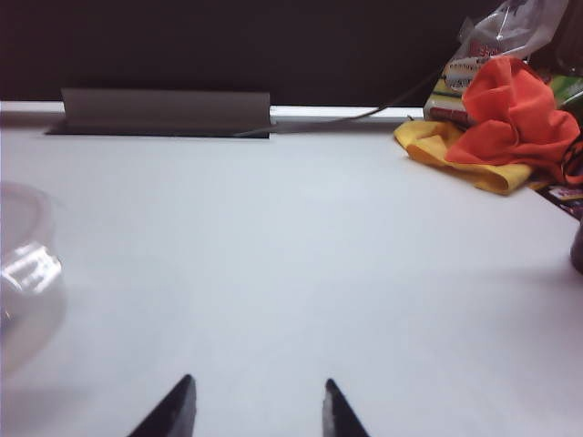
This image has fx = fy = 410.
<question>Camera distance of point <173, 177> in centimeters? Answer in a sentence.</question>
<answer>Point <173, 177> is at a depth of 55.5 cm.</answer>
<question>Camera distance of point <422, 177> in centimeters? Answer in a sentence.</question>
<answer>Point <422, 177> is at a depth of 57.1 cm.</answer>
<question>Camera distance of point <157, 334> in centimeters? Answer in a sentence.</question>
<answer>Point <157, 334> is at a depth of 31.2 cm.</answer>
